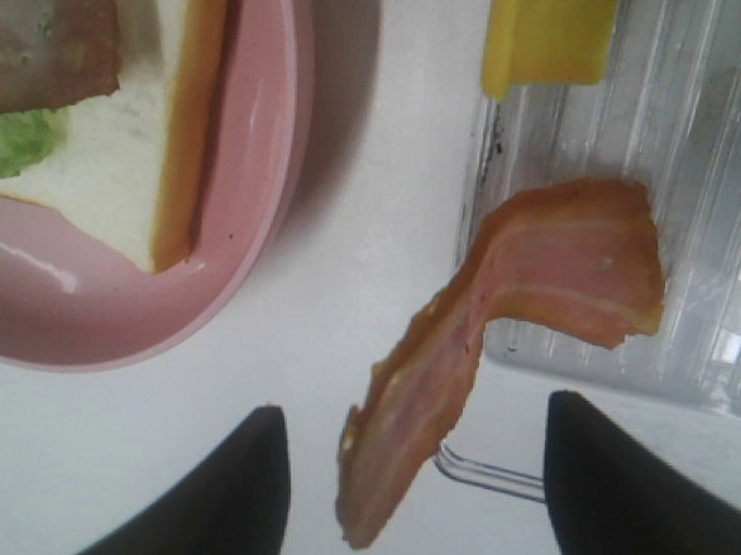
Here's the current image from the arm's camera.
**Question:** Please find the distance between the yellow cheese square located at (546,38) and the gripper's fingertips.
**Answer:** The yellow cheese square located at (546,38) is 9.4 centimetres away.

